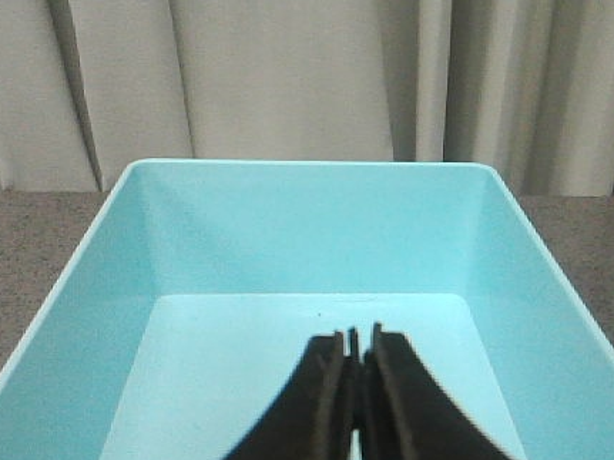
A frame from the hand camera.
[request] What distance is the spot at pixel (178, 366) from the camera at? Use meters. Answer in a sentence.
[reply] The spot at pixel (178, 366) has a depth from the camera of 0.432 m.
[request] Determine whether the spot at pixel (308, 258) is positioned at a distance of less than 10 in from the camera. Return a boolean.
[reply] False
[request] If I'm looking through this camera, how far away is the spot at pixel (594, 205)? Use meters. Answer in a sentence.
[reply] The spot at pixel (594, 205) lies at roughly 0.650 m from the camera.
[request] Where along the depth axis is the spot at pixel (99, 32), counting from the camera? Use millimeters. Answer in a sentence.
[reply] The estimated depth of the spot at pixel (99, 32) from the camera is 585 mm.
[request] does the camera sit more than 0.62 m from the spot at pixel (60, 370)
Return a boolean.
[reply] False
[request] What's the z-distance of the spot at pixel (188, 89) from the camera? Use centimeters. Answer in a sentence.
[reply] The spot at pixel (188, 89) has a depth from the camera of 62.7 cm.
